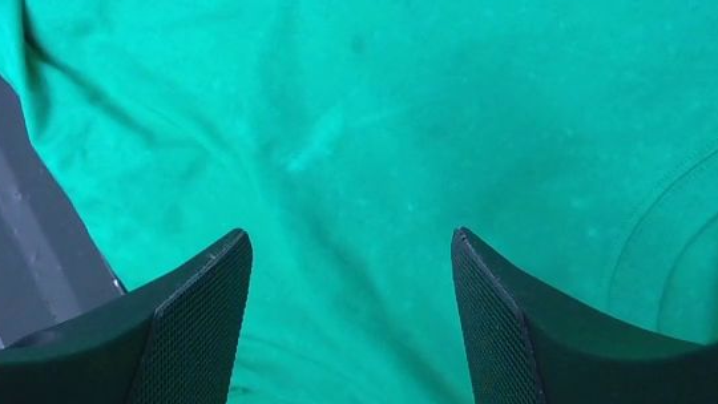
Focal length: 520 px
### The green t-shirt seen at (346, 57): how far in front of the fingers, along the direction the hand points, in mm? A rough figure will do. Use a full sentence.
Along the gripper's pointing direction, the green t-shirt lies ahead of the fingertips by 137 mm.

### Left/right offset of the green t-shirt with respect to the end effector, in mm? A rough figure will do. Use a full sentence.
The TCP must translate sideways to align with the green t-shirt, by 5 mm to the left.

